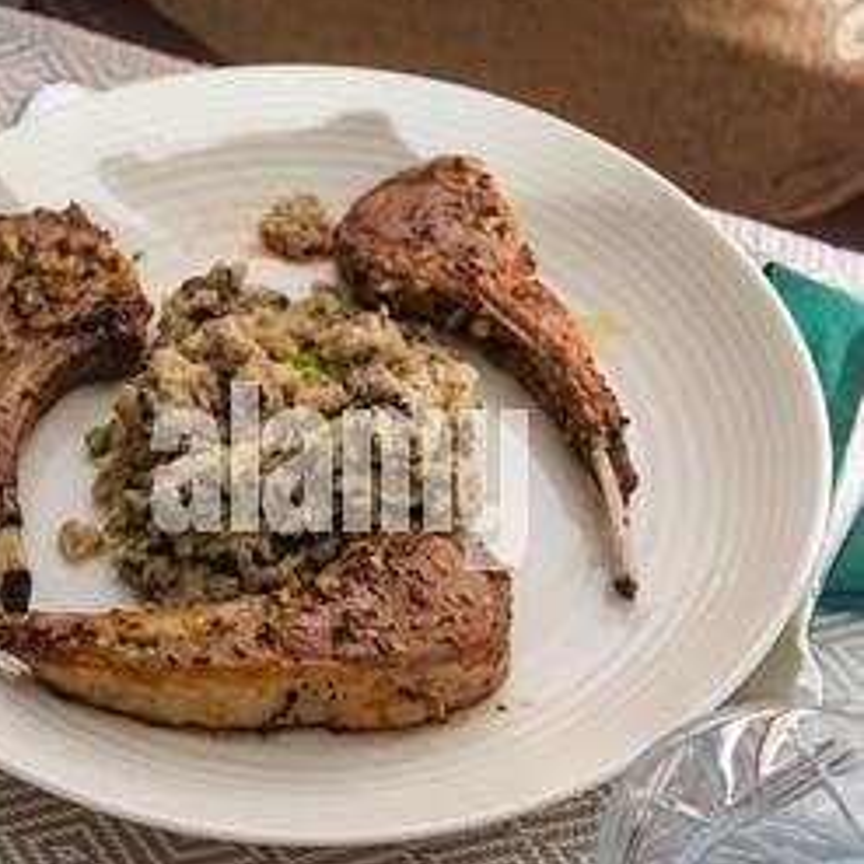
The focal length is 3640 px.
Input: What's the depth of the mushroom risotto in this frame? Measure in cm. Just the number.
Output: 100.6
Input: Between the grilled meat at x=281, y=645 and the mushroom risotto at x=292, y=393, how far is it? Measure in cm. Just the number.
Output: 10.4
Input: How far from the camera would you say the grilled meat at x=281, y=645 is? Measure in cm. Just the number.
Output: 92.7
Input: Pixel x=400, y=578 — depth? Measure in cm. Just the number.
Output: 94.4
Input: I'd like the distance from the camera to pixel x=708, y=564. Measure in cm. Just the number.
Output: 98.5
